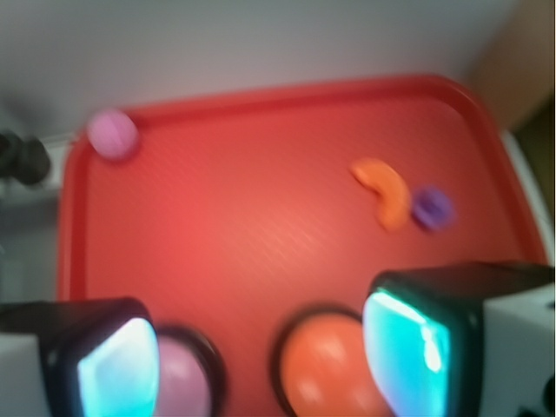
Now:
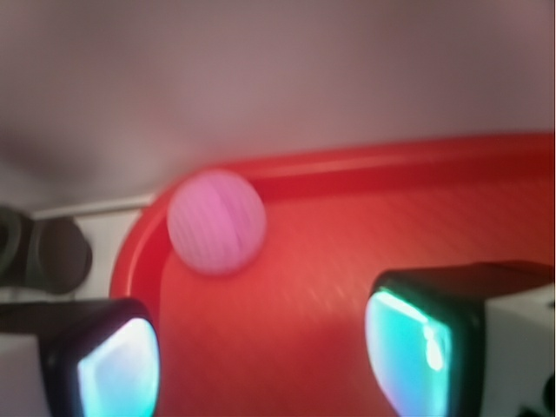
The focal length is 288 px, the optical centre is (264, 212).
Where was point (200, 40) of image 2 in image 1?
[100, 44]
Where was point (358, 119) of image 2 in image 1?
[190, 80]
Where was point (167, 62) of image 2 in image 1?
[86, 54]
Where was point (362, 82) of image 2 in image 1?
[183, 61]
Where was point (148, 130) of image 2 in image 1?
[80, 89]
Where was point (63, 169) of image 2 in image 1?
[31, 115]
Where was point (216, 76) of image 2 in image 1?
[111, 60]
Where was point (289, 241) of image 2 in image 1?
[160, 147]
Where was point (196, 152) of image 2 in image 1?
[108, 101]
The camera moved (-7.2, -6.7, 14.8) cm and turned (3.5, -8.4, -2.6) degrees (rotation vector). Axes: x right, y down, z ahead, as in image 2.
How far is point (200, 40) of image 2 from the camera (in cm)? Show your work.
Same point in image 1: (100, 44)
Lens distortion: too large to triangulate
Estimated depth ~ 10.6 cm
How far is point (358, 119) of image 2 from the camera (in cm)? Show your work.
Same point in image 1: (190, 80)
Lens distortion: small
Corrected for the turn = (190, 80) rotated by (-3.5, 8.4, 2.6) degrees = (240, 102)
Shift in x = 240 - 358 = -118 px
Pixels from centre = 240 - 264 = -24 px
Depth = (focal length * move right - pixels from centre * move ahead) / shift = (288 * (-7.2) - (-24) * 14.8) / (-118) = (-2073.6 - (-355.2)) / (-118) = -1718.4 / (-118) = 14.6 cm
